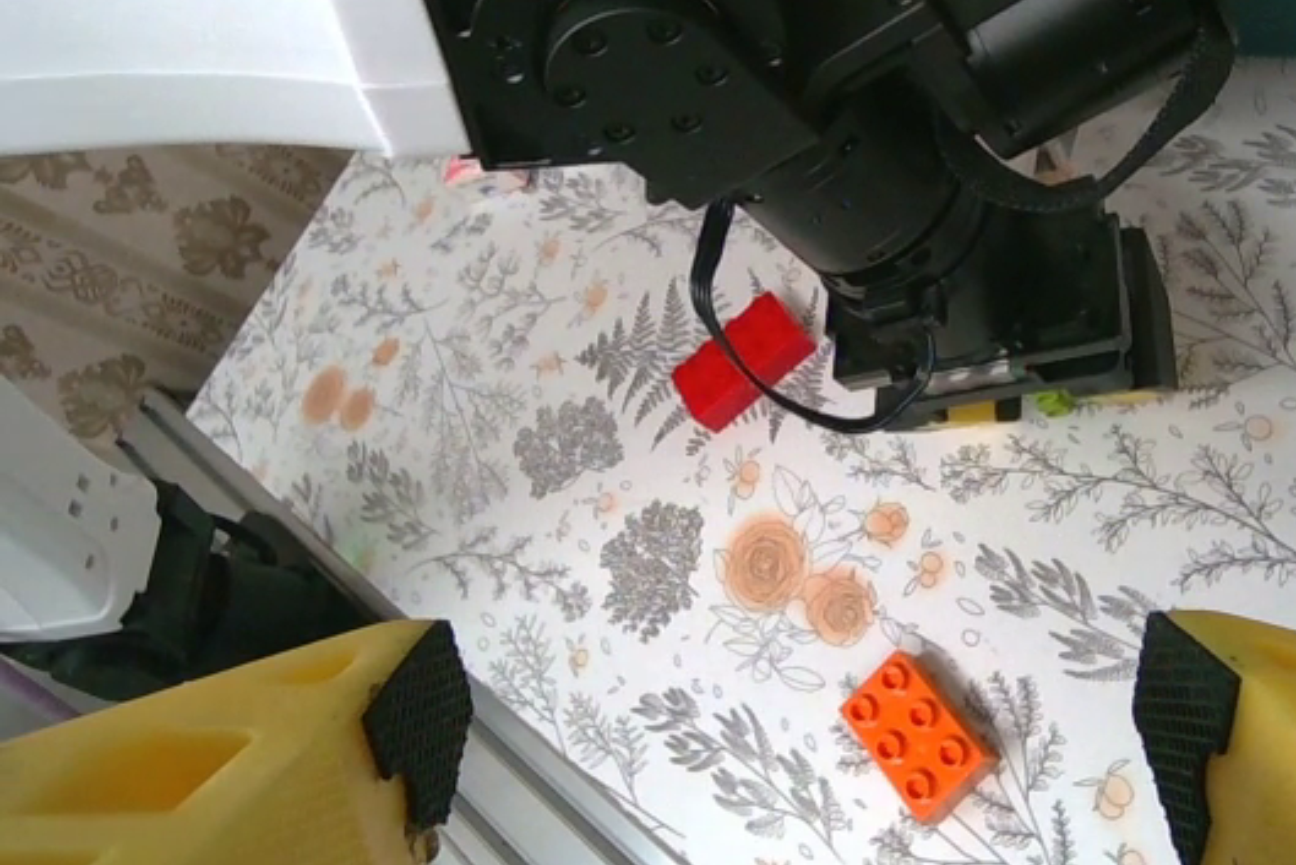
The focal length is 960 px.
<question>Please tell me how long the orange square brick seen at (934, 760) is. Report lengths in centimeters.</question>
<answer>Approx. 5 centimeters.</answer>
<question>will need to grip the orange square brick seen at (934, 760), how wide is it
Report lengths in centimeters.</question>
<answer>Approx. 3 centimeters.</answer>
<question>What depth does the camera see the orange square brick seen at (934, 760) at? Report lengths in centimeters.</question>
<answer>Approx. 32 centimeters.</answer>
